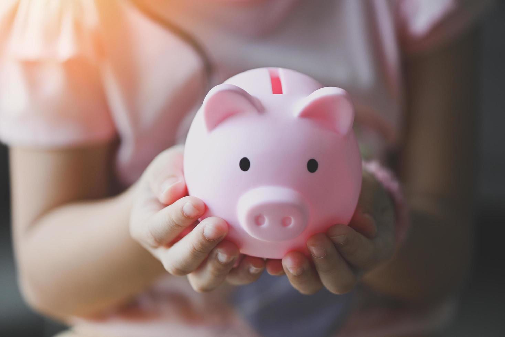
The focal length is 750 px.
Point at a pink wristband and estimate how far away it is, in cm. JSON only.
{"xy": [394, 194], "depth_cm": 47.3}
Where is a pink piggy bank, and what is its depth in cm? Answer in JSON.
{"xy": [275, 159], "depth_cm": 37.4}
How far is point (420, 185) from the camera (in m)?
0.623
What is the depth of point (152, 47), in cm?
54.8
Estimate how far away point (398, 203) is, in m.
0.472
